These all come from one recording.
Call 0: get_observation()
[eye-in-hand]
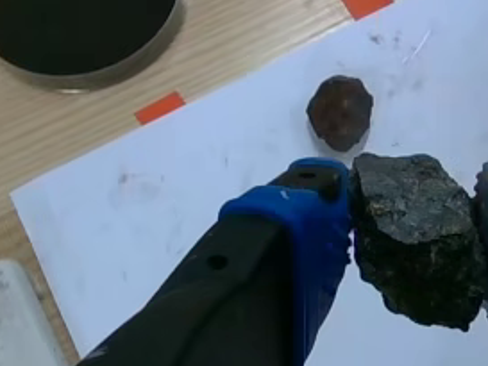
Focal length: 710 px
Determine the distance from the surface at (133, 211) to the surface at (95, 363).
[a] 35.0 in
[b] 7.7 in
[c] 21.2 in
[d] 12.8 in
b
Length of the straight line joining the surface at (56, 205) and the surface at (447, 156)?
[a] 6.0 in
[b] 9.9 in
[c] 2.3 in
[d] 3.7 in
a
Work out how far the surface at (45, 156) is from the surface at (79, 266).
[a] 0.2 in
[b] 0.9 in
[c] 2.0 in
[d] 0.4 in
c
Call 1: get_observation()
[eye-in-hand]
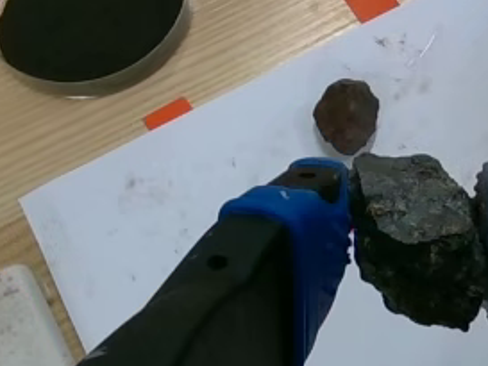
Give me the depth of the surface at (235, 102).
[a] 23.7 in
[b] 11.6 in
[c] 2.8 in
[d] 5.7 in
b
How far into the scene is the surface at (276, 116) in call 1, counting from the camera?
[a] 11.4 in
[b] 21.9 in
a
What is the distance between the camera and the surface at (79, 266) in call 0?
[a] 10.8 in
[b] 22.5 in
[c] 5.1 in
a
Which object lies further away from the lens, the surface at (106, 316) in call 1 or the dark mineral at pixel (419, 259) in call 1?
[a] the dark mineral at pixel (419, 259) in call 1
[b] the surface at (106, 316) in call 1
b
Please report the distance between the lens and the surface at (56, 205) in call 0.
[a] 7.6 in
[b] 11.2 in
b
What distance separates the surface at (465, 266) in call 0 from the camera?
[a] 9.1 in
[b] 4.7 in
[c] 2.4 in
b
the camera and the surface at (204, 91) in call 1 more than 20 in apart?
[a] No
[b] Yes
a
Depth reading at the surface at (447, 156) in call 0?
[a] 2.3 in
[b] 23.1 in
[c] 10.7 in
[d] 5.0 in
c
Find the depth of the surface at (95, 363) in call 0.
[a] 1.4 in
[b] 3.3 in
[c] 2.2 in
b
